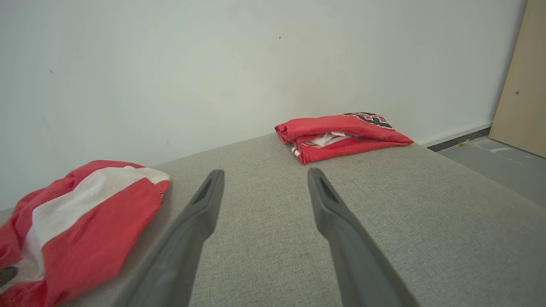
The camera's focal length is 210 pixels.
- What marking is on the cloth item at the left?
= A wide white stripe
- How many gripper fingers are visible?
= Two
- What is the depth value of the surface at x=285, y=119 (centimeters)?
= 65.8
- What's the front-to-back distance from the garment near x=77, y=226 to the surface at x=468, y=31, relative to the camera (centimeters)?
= 46.4
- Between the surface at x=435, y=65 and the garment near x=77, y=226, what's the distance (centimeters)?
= 98.4
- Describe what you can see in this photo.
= A grey surface sits against a plain white wall, with a folded red cloth item near its far edge and a red and white cloth item at the left. Two dark gripper fingers reach in from the bottom of the view. A tan panel stands at the right edge.
